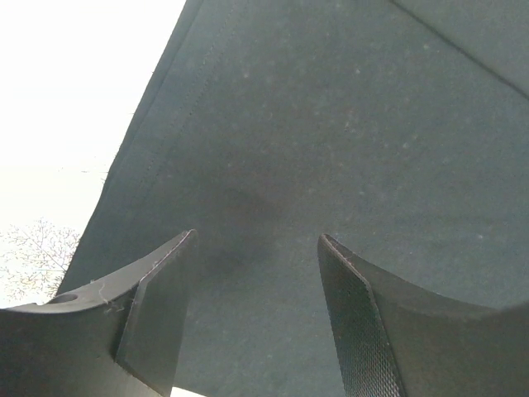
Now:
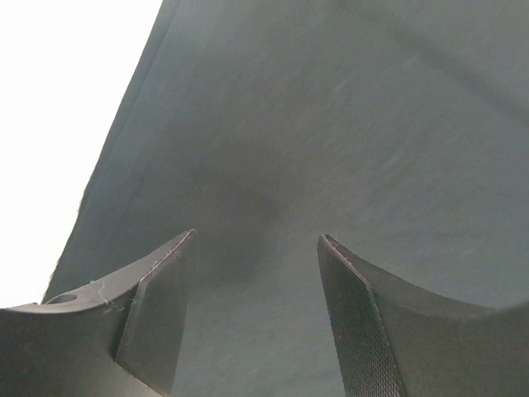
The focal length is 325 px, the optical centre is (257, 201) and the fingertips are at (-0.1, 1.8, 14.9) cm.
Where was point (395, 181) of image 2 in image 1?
[408, 166]
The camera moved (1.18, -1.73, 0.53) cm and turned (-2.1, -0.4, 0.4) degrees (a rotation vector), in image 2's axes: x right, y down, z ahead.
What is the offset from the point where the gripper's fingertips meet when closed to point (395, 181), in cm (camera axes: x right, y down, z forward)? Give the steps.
Same point in image 1: (408, 166)
Lens distortion: small
Without the rotation = (408, 166) rotated by (2.1, 0.4, -0.4) degrees = (411, 153)
Parallax in y = 153 - 181 = -28 px
Pixels from centre = 153 - 201 = -48 px
Depth = (focal length * move down - pixels from centre * move ahead) / parallax = (325 * (-1.73) - (-48) * 0.53) / (-28) = (-562.25 - (-25.44)) / (-28) = -536.81 / (-28) = 19.2 cm
Right of the camera = (x - centre x) * depth / focal length = (395 - 257) * 19.2 / 325 = 8.2 cm
Down from the camera = (y - centre y) * depth / focal length = (181 - 201) * 19.2 / 325 = -1.2 cm
Offset = (right, down, depth) - fingertips = (8.2, -1.2, 19.2) - (-0.1, 1.8, 14.9) = (8.3, -3.0, 4.3) cm
Would the fingertips close on that exact spot? no
